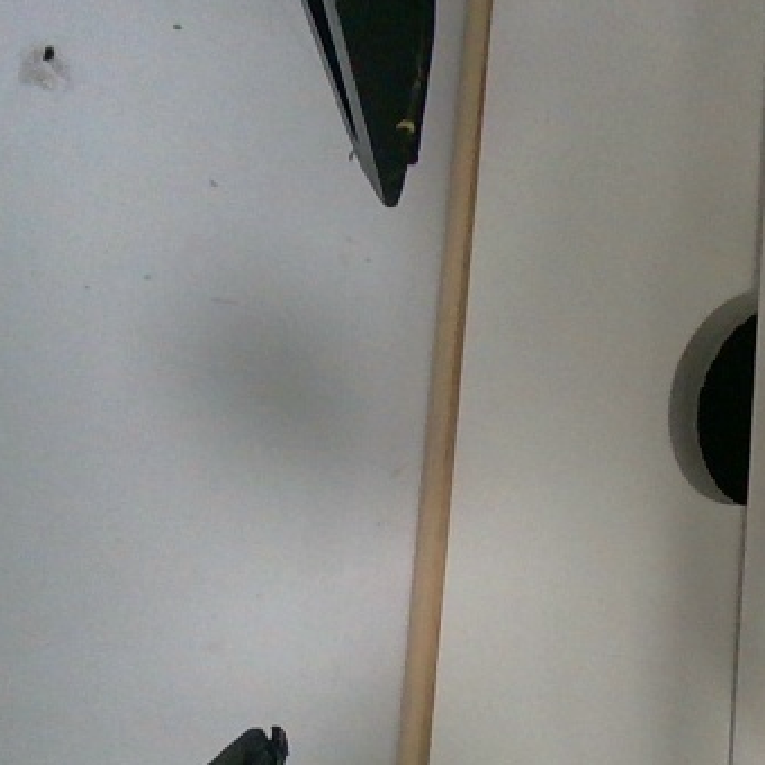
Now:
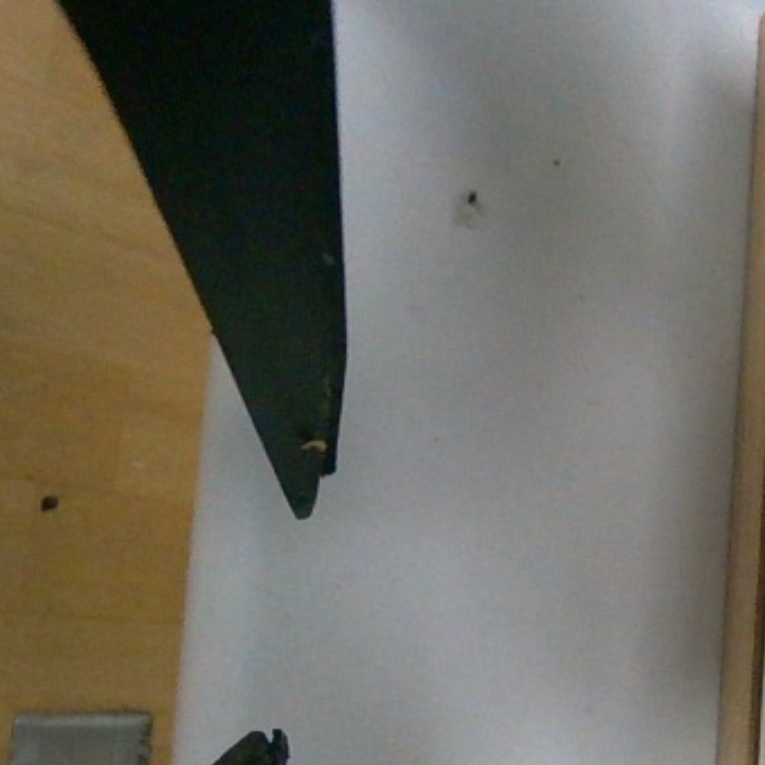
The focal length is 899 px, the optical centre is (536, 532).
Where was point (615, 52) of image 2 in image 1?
out of view
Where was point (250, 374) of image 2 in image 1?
on the gripper
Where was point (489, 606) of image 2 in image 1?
[63, 521]
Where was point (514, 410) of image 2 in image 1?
[106, 300]
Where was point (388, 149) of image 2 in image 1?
out of view
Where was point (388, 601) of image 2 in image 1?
out of view
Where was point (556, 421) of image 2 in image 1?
[168, 317]
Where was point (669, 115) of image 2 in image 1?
out of view
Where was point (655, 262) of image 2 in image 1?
[315, 149]
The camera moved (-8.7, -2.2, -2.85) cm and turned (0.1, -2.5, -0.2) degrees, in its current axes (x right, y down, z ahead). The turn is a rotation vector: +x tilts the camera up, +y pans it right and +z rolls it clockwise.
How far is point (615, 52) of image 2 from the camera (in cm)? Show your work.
Match in image 1: out of view, so can't triangulate
Depth by eye ~ 27.6 cm
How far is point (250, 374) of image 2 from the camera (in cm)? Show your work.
Match in image 1: it moves with the camera, so can't triangulate
Depth by eye ~ 8.7 cm
